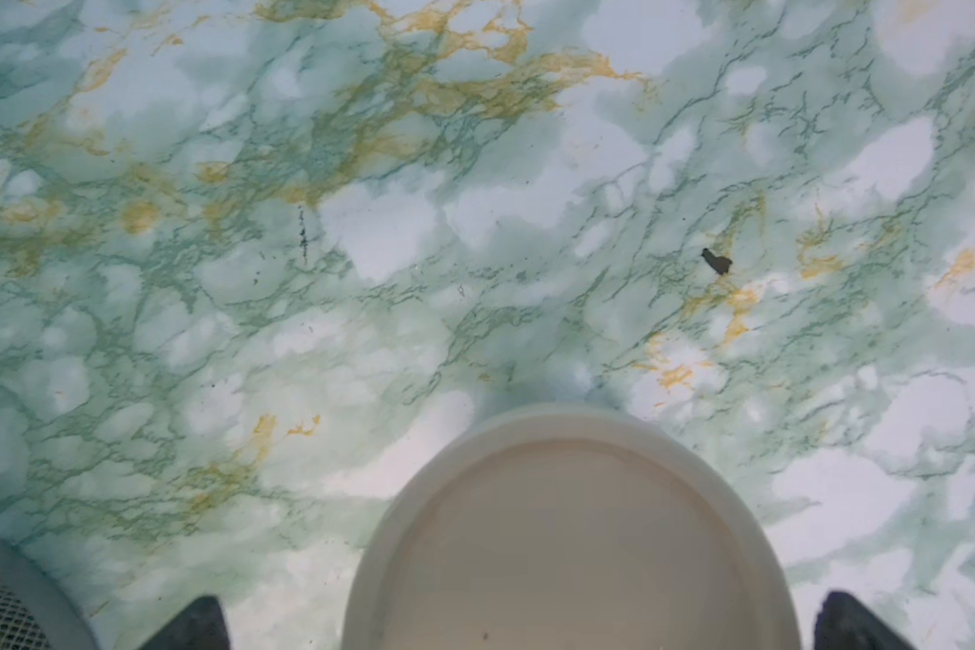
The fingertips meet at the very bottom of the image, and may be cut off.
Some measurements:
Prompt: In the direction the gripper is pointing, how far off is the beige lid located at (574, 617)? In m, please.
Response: 0.008 m.

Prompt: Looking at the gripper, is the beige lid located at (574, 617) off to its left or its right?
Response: Right.

